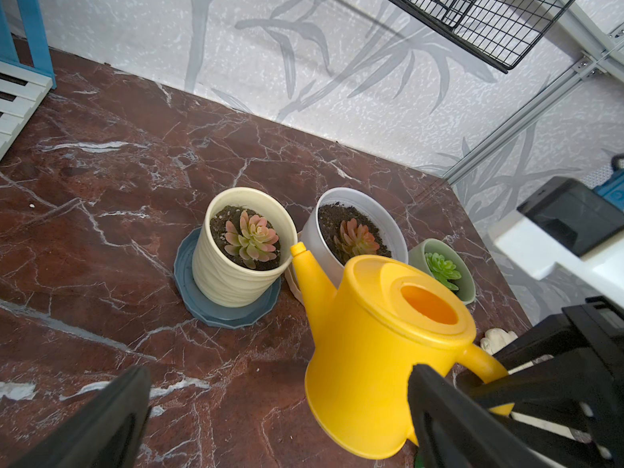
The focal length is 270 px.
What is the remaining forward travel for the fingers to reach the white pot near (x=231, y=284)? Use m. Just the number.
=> 0.155
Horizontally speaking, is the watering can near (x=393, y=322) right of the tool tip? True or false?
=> True
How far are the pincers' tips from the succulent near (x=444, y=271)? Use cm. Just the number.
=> 40.5
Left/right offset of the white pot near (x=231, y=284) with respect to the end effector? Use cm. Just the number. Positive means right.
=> -4.5
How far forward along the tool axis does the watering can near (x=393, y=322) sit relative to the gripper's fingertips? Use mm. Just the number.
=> 63
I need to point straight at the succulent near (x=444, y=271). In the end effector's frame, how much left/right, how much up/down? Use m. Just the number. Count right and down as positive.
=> 0.256, 0.153
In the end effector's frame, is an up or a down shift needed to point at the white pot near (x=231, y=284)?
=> down
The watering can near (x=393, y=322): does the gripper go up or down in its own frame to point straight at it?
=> down
